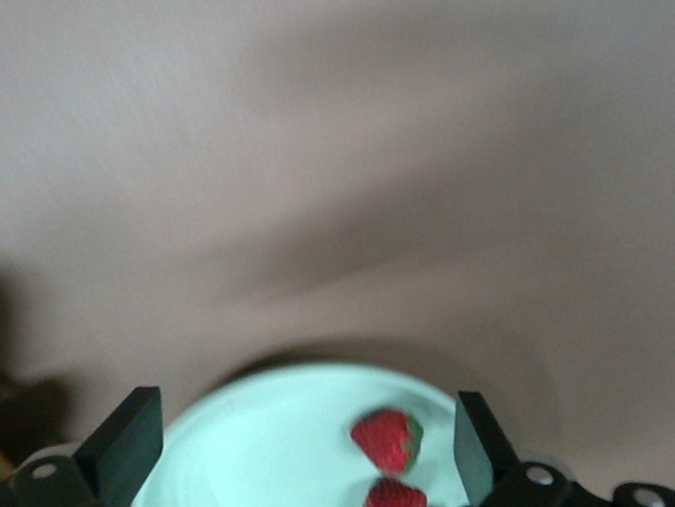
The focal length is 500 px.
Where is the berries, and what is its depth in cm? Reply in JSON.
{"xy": [388, 439], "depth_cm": 25.9}
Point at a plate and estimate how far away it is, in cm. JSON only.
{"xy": [275, 458], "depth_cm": 27.7}
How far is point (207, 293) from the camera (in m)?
0.25
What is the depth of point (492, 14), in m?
0.21
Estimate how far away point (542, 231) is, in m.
0.24
